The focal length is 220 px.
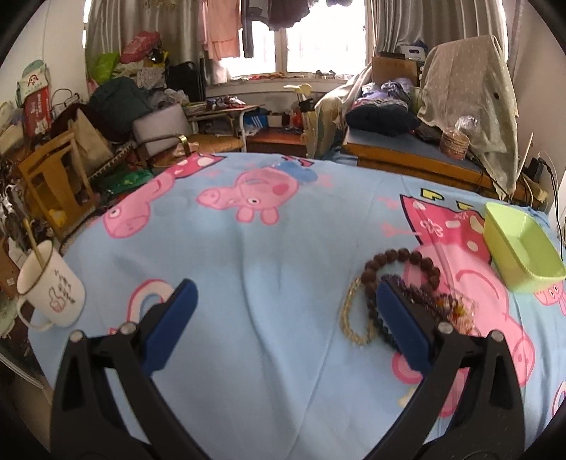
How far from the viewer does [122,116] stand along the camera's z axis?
3.272ft

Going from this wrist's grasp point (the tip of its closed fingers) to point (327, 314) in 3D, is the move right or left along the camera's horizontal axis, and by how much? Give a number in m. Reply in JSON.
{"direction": "right", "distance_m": 0.038}

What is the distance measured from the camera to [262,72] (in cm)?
167.2

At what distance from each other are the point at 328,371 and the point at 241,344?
0.08 metres

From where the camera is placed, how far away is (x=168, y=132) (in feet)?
4.32

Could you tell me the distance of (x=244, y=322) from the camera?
7.22 inches

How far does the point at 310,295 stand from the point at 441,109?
814mm

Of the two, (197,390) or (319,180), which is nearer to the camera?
(197,390)

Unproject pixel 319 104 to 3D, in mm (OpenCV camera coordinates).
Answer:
(176, -644, 1052)

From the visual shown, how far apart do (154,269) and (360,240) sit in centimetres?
26.2

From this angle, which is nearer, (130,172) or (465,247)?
(465,247)

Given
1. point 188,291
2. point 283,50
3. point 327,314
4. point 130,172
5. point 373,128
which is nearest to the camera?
point 188,291

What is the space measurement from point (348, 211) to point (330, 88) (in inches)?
62.72

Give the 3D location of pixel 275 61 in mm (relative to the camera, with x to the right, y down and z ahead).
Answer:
(-100, -1463, 1575)

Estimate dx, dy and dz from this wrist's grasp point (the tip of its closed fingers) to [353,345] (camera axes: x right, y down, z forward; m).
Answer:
(0.058, 0.071, 0.032)

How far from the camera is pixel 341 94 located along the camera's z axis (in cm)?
129.6

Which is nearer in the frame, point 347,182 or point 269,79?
point 347,182

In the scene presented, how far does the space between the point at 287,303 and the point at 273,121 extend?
1.89 metres

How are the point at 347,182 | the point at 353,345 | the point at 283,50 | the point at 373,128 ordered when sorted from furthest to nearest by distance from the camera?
the point at 283,50, the point at 373,128, the point at 347,182, the point at 353,345

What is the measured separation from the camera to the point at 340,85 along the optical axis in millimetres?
1436

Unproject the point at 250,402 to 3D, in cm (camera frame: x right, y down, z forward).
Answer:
(-2.8, 13.9, 12.5)

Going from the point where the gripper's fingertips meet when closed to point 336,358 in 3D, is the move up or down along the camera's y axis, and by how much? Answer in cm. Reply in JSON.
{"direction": "down", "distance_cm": 7.8}

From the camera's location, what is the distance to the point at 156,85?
5.080ft

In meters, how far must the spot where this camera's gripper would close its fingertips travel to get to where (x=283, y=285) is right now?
0.09

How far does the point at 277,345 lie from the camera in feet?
0.54

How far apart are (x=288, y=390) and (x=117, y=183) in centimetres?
151.1

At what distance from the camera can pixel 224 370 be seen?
146mm
